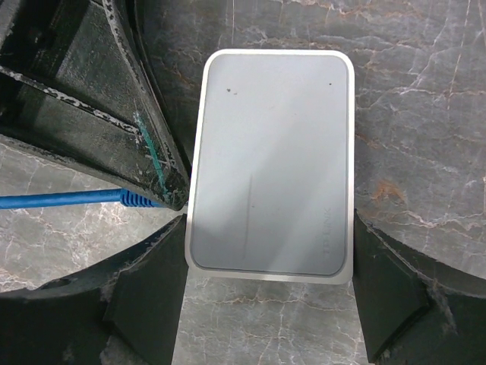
Which is closer to the camera if you compare pixel column 443, row 74 and pixel column 199, row 194?

pixel column 199, row 194

I need to know which is nearer the camera, pixel column 54, row 78 or pixel column 114, row 277.

pixel column 114, row 277

Estimate the camera's range to the white switch at column 272, row 159. Give it in cm. Number only.

14.0

